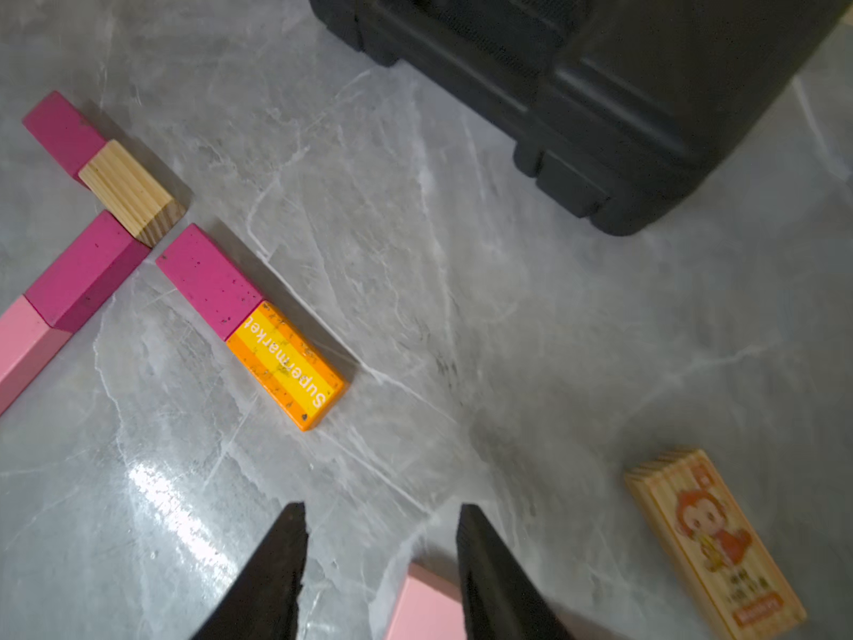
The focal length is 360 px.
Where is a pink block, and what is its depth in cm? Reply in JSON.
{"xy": [425, 604], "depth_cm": 14.4}
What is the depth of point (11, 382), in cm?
18.9
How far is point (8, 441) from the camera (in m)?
0.193
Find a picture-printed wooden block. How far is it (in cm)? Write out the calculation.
Position in the image: (713, 545)
Opposite edges: (679, 570), (750, 525)
Apparent span = sqrt((750 - 679)^2 + (570 - 525)^2) = 84 px
Real span: about 3.1 cm
Distance = focal length * real span / apparent span = 360 * 3.1 / 84 = 13.3 cm
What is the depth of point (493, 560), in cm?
7.3
